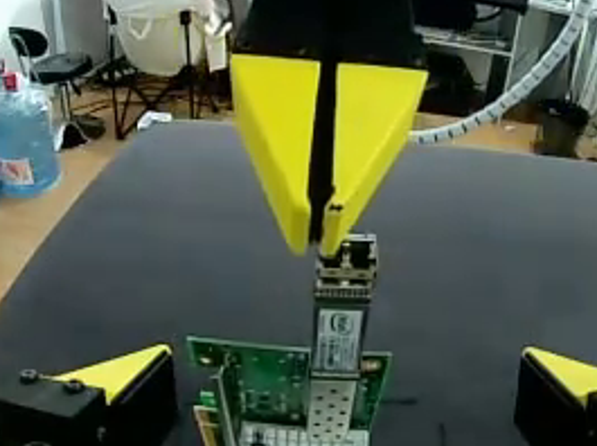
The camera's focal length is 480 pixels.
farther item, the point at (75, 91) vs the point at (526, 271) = the point at (75, 91)
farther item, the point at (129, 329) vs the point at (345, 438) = the point at (129, 329)
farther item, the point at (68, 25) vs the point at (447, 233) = the point at (68, 25)
